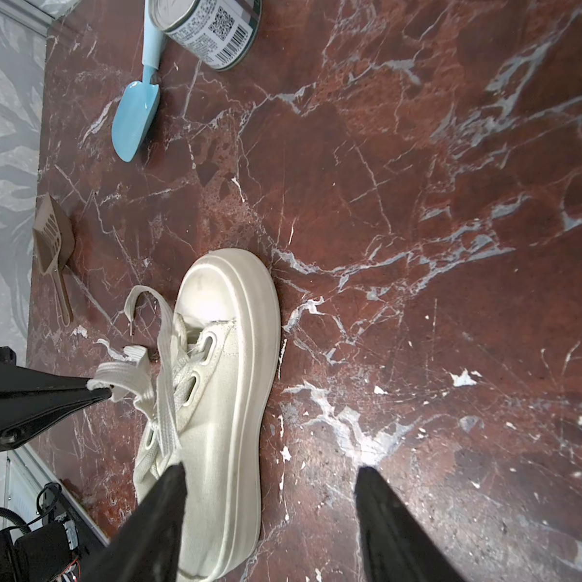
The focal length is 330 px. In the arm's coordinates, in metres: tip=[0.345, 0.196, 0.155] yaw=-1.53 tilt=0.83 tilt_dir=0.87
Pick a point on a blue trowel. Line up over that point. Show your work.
Blue trowel: at (135, 115)
Going straight down, the gripper lands at: (406, 387)
Error right in the picture: about -0.282 m
Error up in the picture: about 0.255 m
Picture right, in the arm's axes = (cos(yaw), sin(yaw)) = (cos(-1.53), sin(-1.53)) = (0.041, -0.999)
Picture up, in the arm's axes = (-sin(yaw), cos(yaw)) = (0.999, 0.041)
Move = error right * picture right + error up * picture up = -0.282 * (0.041, -0.999) + 0.255 * (0.999, 0.041) = (0.243, 0.292) m
New position = tip + move = (0.345, 0.196) + (0.243, 0.292) = (0.588, 0.488) m
Length of the move = sqrt(0.243^2 + 0.292^2) = 0.380 m
Already lined up (within 0.02 m)? 0.380 >= 0.02, so no
